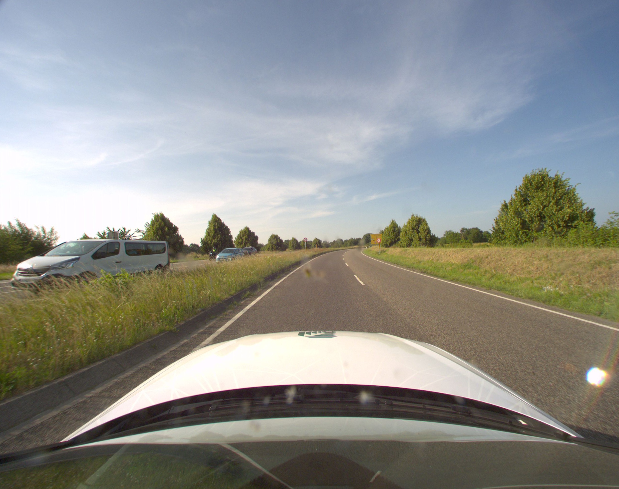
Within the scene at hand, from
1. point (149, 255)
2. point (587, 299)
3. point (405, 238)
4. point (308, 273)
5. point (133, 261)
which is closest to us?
point (587, 299)

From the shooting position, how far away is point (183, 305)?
490 centimetres

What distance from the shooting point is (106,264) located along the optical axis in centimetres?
901

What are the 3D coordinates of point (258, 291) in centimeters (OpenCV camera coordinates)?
(-196, 168, 816)

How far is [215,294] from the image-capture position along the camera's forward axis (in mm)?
6109

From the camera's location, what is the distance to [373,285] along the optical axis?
9.22 meters

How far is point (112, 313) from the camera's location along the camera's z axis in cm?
422

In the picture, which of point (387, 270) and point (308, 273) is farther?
point (387, 270)

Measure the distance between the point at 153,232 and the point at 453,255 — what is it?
3952 centimetres

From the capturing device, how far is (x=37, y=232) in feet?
117

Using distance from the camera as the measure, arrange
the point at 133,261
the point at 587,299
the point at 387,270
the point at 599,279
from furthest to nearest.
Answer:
the point at 387,270 → the point at 133,261 → the point at 599,279 → the point at 587,299

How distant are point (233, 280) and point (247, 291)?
24.4 inches

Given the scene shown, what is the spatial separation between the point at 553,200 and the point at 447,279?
11.5m

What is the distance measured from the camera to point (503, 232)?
17.9 m

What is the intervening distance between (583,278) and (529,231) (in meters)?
10.2

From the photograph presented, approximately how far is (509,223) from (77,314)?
2208 centimetres

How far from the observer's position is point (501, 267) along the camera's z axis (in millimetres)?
10437

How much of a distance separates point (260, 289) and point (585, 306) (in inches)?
344

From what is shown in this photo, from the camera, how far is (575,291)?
655 cm

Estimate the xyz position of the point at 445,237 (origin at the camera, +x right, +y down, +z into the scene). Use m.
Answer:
(42.39, -1.69, 74.29)

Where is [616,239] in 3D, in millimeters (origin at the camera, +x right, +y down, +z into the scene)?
(11350, -152, 8673)

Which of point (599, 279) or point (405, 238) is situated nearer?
point (599, 279)

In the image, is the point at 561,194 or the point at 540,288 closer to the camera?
the point at 540,288
